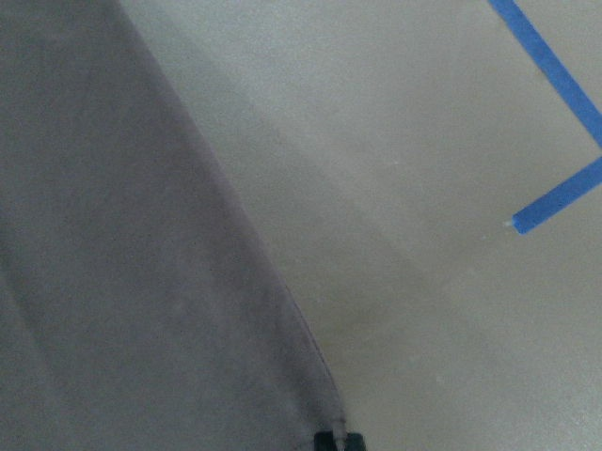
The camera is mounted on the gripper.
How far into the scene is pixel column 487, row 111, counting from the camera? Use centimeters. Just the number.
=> 21.1
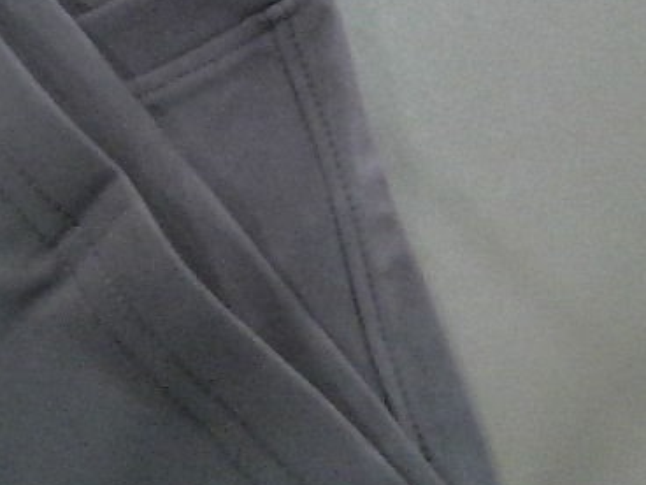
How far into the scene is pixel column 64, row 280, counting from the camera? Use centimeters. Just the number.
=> 15.8
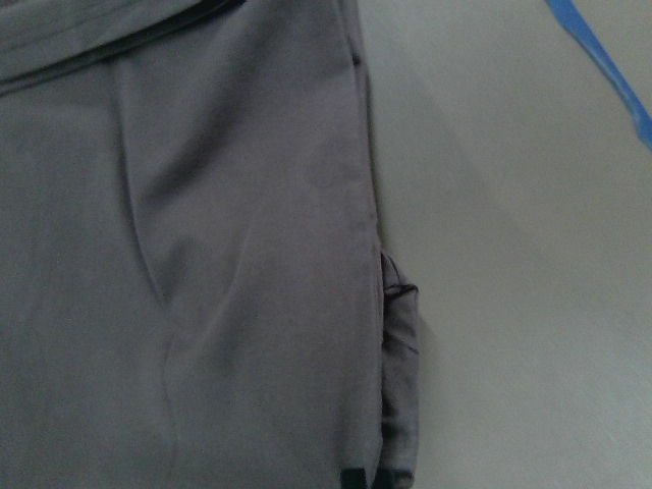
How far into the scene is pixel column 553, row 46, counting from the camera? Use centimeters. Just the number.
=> 22.7
